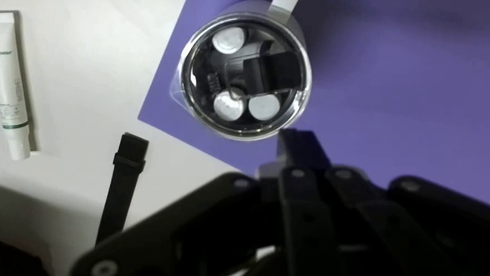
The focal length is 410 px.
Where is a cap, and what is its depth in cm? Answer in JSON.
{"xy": [17, 134], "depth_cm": 40.0}
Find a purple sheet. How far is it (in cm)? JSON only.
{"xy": [438, 21], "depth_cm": 32.5}
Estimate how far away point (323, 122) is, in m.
0.368
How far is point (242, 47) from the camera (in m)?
0.260
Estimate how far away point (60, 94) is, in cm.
39.7
